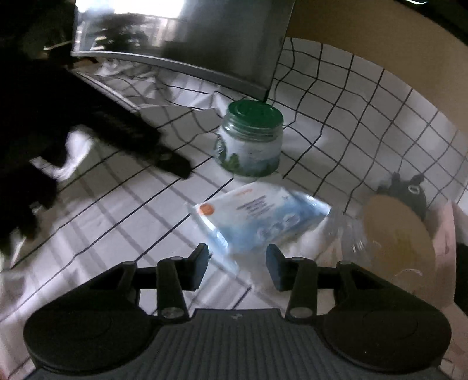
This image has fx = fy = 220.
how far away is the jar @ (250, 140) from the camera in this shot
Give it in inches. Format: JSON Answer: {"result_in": 9.3}
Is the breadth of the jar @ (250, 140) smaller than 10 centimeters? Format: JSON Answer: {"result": true}
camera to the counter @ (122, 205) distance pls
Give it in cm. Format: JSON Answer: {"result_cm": 19.9}
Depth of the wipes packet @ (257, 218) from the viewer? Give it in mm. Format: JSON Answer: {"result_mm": 219}
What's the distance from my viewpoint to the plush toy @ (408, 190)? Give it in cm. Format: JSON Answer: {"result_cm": 21.6}
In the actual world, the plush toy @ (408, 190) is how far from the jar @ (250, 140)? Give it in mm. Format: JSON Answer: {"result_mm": 209}
